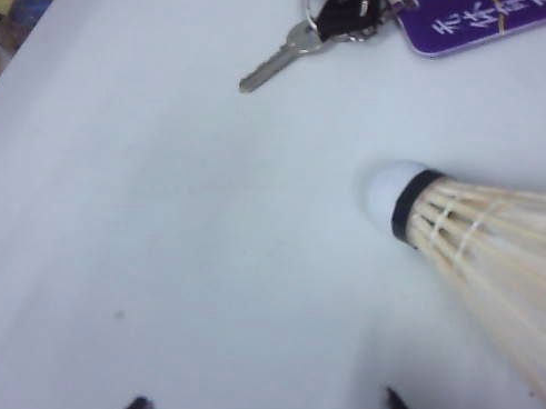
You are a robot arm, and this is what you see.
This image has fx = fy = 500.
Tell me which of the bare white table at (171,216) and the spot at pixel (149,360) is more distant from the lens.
The bare white table at (171,216).
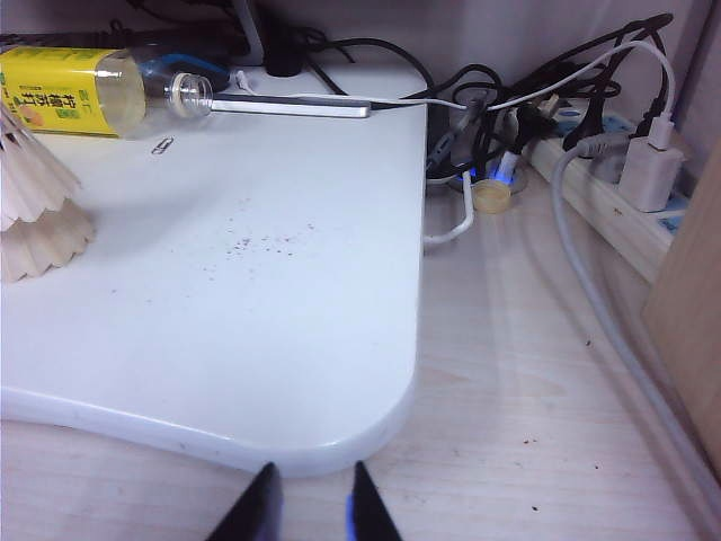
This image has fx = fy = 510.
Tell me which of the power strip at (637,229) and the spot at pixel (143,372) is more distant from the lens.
The power strip at (637,229).
